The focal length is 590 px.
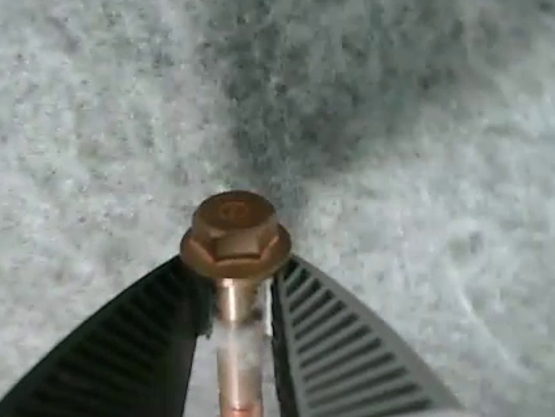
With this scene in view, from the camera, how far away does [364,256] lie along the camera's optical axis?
13.9cm

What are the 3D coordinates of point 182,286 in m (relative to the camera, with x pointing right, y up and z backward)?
(-0.019, -0.015, -0.115)

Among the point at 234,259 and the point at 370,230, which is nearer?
the point at 234,259

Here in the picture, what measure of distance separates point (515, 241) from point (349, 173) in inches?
1.61

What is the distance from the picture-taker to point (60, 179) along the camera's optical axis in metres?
0.130

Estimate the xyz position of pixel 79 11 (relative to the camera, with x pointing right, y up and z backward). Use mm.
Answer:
(-38, 38, -110)

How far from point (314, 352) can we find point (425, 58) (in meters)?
0.059

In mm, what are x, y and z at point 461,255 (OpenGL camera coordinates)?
(42, -11, -138)

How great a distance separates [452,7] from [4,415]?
9.9 cm

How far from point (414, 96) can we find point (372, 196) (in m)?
0.024

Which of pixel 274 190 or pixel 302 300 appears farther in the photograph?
pixel 274 190

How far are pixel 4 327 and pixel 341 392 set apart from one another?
10.5cm

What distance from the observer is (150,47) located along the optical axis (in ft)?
0.372

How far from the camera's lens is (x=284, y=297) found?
0.111m

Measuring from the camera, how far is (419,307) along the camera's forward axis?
0.480ft

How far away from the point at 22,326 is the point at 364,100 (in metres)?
0.105

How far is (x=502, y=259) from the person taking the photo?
0.139m

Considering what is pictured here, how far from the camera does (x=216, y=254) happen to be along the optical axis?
110 millimetres

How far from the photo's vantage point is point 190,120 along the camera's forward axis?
122mm

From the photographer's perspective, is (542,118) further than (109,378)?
Yes

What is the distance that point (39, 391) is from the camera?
85 mm
